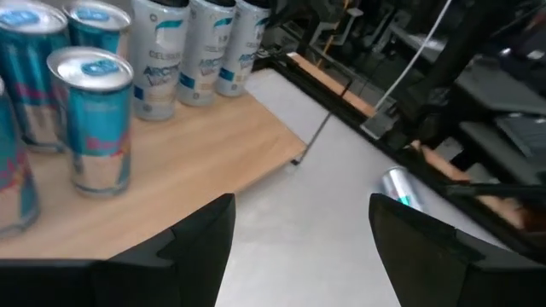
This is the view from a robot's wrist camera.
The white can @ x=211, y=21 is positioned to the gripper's left.
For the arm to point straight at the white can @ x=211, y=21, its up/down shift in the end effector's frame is 4 in up.
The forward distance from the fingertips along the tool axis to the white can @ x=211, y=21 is 10 in.
